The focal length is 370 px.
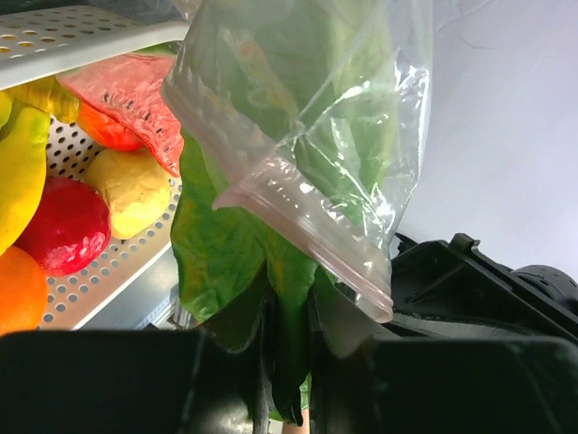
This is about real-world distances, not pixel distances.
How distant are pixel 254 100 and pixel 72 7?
20.3cm

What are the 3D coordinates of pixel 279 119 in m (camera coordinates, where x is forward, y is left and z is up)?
(0.111, 0.003, 0.029)

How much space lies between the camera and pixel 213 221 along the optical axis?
0.471 feet

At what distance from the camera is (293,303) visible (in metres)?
0.102

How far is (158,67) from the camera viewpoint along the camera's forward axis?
23.0 cm

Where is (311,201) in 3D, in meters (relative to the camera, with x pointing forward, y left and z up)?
(0.105, -0.007, 0.004)

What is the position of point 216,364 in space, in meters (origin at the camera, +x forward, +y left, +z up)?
(0.042, 0.008, -0.017)

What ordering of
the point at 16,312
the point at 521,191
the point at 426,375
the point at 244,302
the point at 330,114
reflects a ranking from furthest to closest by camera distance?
the point at 521,191
the point at 16,312
the point at 330,114
the point at 244,302
the point at 426,375

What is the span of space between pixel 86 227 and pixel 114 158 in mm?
70

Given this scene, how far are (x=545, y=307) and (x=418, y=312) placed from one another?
71mm

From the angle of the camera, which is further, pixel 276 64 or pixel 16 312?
pixel 16 312

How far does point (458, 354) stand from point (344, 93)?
4.08 inches

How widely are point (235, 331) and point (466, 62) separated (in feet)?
2.005

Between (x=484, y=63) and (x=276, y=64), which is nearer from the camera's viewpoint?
(x=276, y=64)

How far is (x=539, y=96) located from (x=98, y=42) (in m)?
0.588

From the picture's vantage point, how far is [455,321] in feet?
0.555

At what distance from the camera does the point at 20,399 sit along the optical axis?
0.031m

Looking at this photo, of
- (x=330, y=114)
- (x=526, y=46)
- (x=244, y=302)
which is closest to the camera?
(x=244, y=302)

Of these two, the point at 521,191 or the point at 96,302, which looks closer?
the point at 96,302

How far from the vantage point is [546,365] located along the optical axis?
3.2 centimetres

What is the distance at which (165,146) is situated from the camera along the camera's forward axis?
29.3 centimetres

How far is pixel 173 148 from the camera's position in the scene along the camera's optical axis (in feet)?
0.989

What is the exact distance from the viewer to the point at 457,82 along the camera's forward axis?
0.575 meters
